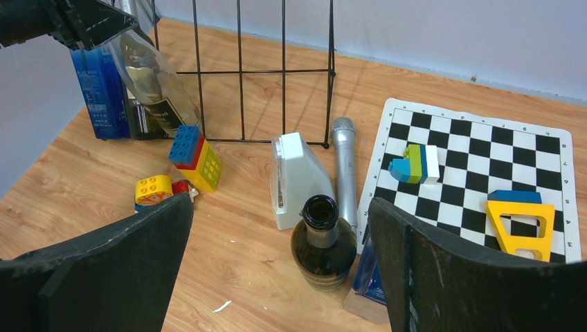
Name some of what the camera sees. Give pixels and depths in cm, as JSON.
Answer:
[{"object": "dark brown bottle", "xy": [322, 242], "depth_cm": 27.0}, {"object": "microphone", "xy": [344, 172], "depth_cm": 53.0}]

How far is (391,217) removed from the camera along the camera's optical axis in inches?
4.42

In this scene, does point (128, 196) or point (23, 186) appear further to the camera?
point (23, 186)

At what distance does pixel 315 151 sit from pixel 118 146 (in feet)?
1.452

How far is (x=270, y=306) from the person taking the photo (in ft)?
1.543

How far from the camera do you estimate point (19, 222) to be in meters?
0.599

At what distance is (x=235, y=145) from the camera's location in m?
0.625

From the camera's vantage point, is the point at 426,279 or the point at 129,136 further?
the point at 129,136

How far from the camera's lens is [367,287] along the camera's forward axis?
0.720 feet

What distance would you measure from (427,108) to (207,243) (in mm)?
508

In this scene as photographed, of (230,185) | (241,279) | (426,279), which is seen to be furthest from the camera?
(230,185)

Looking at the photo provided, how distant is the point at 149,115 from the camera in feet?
1.975

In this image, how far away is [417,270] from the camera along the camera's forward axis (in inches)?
3.50

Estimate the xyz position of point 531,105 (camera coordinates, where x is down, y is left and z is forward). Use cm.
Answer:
(-11.7, -48.1, 58.5)

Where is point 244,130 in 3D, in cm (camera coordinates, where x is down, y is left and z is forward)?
(-7.3, 9.9, 64.1)

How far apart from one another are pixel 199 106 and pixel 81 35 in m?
0.328

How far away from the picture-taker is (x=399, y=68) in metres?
0.672

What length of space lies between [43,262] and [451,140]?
62.8 cm
